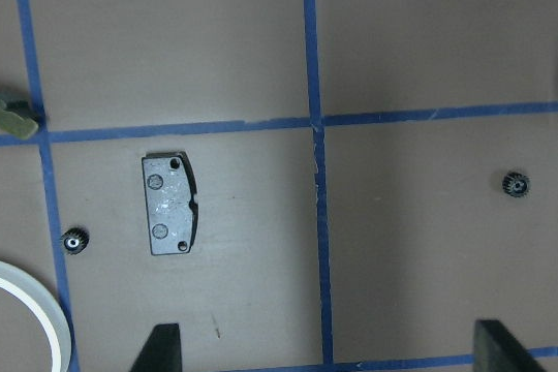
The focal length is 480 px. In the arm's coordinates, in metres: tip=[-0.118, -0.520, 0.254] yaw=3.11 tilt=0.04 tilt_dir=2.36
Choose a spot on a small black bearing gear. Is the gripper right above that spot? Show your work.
Small black bearing gear: at (515, 183)
Spot straight below the gripper: (293, 179)
Gap right in the image ≈ 0.198 m
Gap up in the image ≈ -0.006 m
Image right, in the arm's axes = (cos(yaw), sin(yaw)) = (cos(3.11), sin(3.11)) = (-1.000, 0.032)
Image up, in the arm's axes = (-sin(yaw), cos(yaw)) = (-0.032, -1.000)
Move = gap right × image right + gap up × image up = 0.198 × (-1.000, 0.032) + (-0.006) × (-0.032, -1.000) = (-0.198, 0.012) m
Goal = tip + move = (-0.118, -0.520) + (-0.198, 0.012) = (-0.316, -0.508) m
Distance to move = √((-0.198)² + 0.012²) = 0.198 m
Lined up (within 0.02 m)? 0.198 ≥ 0.02, so no
